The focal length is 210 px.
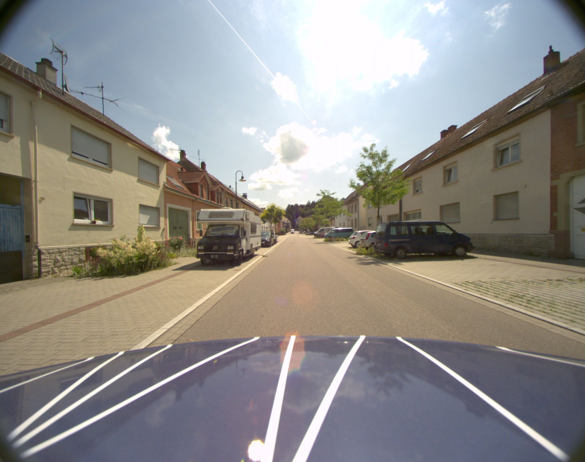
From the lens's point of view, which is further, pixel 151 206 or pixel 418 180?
pixel 418 180

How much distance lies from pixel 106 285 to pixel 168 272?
2092 millimetres

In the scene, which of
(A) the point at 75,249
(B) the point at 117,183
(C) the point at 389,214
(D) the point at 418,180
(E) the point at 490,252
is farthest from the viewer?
(C) the point at 389,214

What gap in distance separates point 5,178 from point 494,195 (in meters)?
22.2

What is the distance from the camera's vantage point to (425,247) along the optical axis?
10.4 m

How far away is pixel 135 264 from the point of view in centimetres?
779

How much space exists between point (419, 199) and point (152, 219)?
882 inches

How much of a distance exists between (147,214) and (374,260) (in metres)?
14.0

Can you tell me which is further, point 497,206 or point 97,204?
point 497,206

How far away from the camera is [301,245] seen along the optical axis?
21.9 meters

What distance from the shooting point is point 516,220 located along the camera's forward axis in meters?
11.1

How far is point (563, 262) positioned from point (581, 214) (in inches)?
90.4

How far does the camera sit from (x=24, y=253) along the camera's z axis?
7281 millimetres

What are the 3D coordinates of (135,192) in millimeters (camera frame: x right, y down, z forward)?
(-9239, -2409, 12038)

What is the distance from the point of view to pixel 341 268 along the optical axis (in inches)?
349

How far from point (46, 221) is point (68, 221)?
0.69 metres

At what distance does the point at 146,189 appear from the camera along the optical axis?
12.9 meters

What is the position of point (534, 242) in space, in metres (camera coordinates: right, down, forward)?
(12.04, 0.47, 10.29)

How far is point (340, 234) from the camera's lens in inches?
1237

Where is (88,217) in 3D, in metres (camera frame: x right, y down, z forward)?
(-9.48, -0.74, 9.50)

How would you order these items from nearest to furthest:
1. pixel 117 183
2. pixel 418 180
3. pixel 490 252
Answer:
pixel 117 183, pixel 490 252, pixel 418 180

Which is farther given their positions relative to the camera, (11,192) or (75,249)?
(75,249)

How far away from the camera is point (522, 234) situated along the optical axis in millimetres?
10898
